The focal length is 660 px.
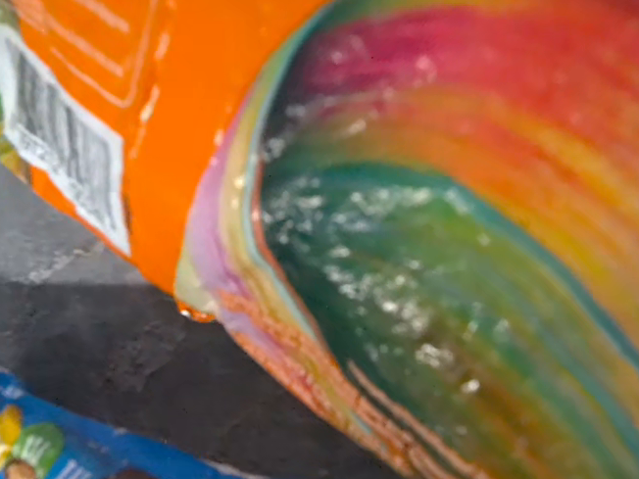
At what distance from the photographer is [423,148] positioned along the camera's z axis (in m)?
0.064

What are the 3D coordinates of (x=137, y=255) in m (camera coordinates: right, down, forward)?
(-0.025, 0.002, 0.089)

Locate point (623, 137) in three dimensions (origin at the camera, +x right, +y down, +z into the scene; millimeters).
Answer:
(25, -7, 60)

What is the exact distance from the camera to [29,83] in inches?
3.76

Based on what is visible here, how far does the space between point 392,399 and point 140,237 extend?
0.126 ft

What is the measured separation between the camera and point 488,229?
0.205ft

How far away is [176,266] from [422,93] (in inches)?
1.47

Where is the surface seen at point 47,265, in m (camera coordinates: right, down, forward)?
(-0.055, 0.005, 0.131)

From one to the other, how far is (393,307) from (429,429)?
1.3 centimetres

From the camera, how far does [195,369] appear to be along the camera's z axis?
11.7 centimetres

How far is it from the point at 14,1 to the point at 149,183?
0.112 feet

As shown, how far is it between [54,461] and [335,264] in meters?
0.058

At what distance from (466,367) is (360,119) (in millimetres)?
25

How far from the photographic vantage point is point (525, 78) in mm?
61

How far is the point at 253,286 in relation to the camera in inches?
3.04

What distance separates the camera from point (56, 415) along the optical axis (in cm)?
10.4

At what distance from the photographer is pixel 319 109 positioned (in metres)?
0.067

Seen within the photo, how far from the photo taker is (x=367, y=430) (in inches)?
3.04
